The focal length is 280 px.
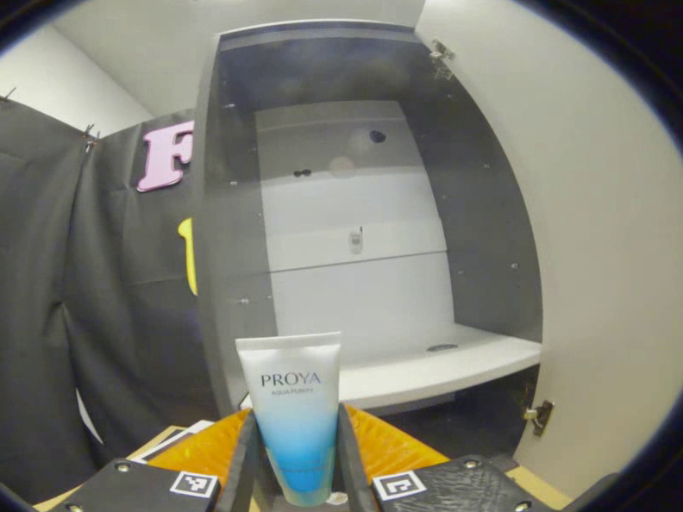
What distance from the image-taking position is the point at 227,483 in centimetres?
5.4

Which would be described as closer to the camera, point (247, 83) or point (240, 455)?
point (240, 455)

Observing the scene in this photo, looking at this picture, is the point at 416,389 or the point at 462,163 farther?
the point at 462,163

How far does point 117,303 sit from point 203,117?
751mm

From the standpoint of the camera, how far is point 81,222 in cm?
64.7

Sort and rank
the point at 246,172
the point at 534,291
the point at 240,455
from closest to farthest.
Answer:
the point at 240,455, the point at 534,291, the point at 246,172

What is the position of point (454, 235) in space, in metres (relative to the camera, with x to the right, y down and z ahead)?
(0.219, -0.047, 0.499)

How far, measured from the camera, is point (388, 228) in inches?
21.54

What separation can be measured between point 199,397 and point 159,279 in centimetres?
42.4

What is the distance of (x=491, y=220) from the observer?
1.228 ft

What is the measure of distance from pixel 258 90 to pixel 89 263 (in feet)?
2.62

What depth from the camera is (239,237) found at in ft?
1.09

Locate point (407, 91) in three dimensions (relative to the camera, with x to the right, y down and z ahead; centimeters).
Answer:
(17.3, -44.0, 53.3)

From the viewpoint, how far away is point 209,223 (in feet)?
0.77

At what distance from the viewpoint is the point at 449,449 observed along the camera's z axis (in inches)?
12.30

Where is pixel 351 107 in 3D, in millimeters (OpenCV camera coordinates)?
(41, -428, 607)

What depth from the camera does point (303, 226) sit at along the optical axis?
1.770ft

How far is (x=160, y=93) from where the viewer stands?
1593 millimetres

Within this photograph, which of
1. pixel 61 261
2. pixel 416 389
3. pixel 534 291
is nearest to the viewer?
pixel 416 389

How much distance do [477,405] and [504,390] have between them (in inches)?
4.36

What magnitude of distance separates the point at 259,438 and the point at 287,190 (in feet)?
1.71

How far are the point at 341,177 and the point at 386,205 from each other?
11.6cm

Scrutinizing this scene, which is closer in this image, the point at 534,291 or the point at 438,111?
the point at 534,291
